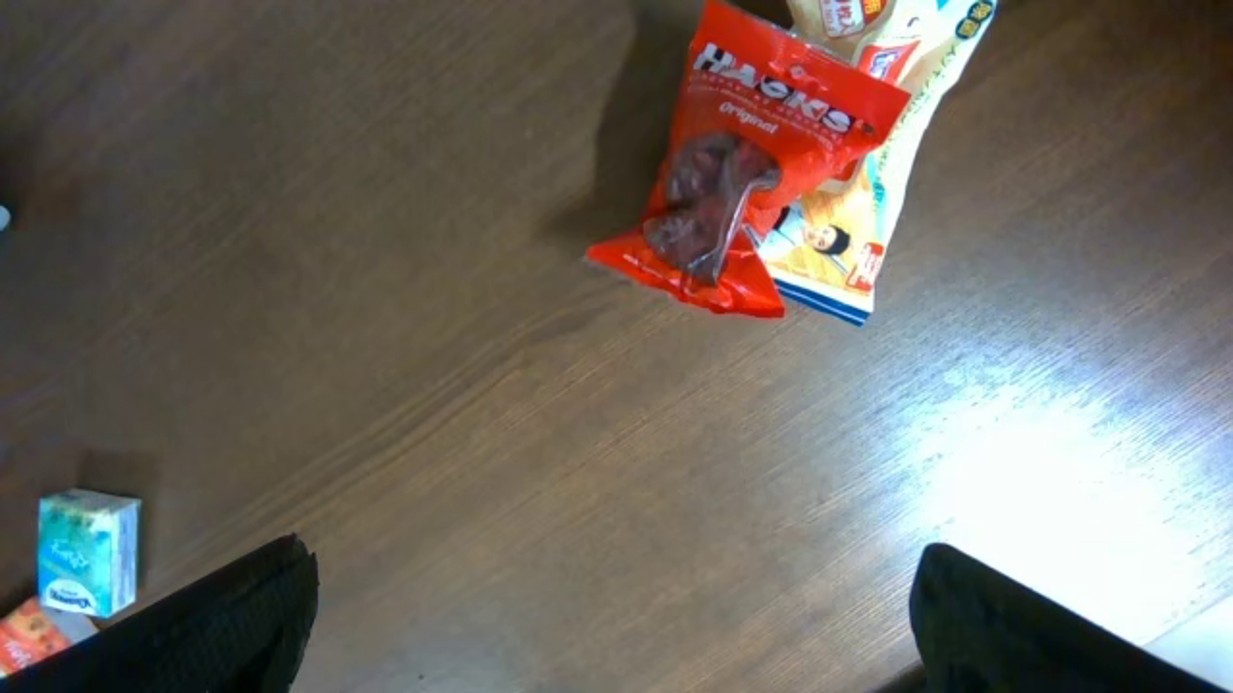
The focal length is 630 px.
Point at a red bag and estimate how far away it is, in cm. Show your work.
Location: (785, 112)
Edges: (686, 301), (808, 47)
Size in pixels = √((808 - 686)² + (301 - 47)²) = 282 px
Actual size ≈ 14.4 cm
Depth = focal length · actual size / size in pixels = 630 · 14.4 / 282 = 32.2 cm
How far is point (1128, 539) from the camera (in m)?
0.392
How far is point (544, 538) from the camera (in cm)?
41.1
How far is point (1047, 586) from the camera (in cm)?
39.7
